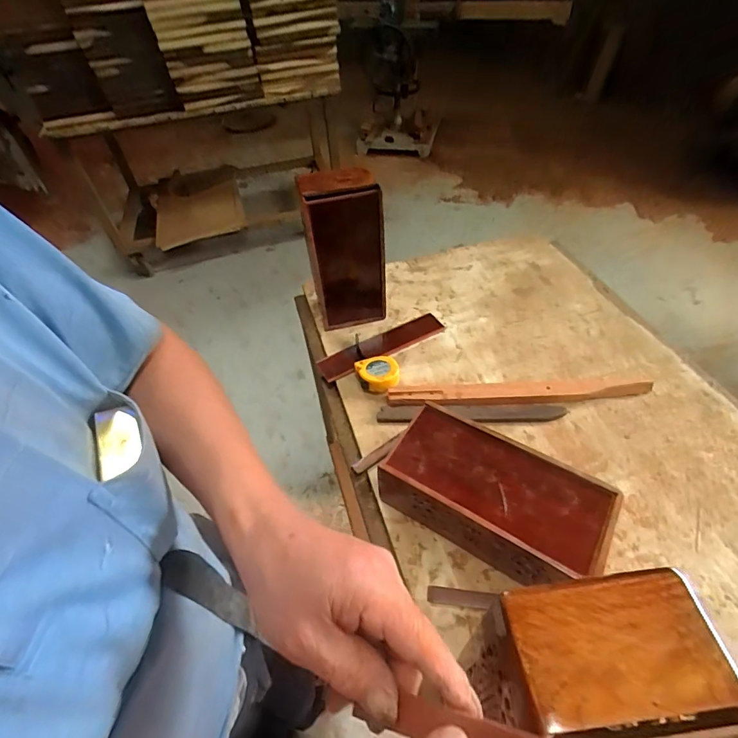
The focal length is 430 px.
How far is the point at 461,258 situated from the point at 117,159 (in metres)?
2.089

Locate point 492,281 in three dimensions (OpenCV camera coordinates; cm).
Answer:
(27.6, -19.4, 96.5)

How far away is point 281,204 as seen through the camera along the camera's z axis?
95.11 inches

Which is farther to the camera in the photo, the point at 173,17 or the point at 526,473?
the point at 173,17

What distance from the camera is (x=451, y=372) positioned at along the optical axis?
2.536ft

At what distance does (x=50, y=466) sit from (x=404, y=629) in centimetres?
19.4

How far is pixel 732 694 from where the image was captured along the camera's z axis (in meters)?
0.244

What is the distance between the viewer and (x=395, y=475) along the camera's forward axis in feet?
1.737

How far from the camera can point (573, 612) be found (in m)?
0.275

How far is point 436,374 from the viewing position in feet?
2.522

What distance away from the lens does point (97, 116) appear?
5.242 feet

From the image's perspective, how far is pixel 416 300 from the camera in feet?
2.946

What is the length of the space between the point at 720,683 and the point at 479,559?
1.013 ft

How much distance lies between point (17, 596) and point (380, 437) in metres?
0.516

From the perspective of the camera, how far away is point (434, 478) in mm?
531

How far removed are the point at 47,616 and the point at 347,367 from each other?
1.965 feet

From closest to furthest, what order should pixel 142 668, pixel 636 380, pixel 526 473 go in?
pixel 142 668, pixel 526 473, pixel 636 380

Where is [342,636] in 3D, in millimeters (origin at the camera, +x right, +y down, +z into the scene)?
(-14, 140, 226)

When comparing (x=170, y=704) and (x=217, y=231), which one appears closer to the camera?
(x=170, y=704)

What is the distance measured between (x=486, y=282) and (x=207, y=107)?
1.327m

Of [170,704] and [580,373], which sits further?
[580,373]

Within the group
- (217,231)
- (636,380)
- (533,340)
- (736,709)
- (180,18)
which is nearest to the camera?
(736,709)

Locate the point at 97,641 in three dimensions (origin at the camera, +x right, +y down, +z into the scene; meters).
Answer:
(-0.141, 0.142, 0.225)
